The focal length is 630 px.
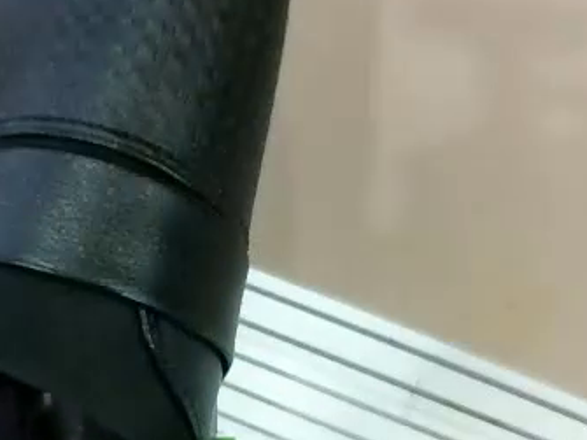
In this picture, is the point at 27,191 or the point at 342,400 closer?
the point at 27,191

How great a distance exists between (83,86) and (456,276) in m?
0.23

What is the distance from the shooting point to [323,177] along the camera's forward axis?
297 mm

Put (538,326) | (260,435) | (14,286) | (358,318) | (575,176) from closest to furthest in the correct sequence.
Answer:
(14,286)
(575,176)
(538,326)
(358,318)
(260,435)

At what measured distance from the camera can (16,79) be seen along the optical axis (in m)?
0.11

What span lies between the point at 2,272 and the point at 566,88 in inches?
9.70

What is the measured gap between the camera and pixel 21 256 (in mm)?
92

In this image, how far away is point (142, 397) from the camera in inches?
3.79

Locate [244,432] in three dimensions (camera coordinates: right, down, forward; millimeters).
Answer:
(-39, 178, 514)

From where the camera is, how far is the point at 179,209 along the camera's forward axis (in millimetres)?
106

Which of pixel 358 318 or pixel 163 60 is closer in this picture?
pixel 163 60

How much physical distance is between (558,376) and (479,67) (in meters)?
0.15

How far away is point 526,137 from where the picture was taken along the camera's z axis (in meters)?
0.27

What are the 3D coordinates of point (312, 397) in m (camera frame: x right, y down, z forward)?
(0.017, 0.139, 0.490)

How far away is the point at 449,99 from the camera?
274mm

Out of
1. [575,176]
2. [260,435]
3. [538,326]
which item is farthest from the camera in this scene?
[260,435]

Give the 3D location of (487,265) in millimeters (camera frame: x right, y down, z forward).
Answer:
(92, 19, 290)

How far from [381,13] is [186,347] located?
210 millimetres

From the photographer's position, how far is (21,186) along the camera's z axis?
0.10 meters

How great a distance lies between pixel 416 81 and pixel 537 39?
58mm

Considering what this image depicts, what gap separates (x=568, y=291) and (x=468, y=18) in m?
0.13

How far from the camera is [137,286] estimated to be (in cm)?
9.7

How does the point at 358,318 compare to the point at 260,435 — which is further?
the point at 260,435
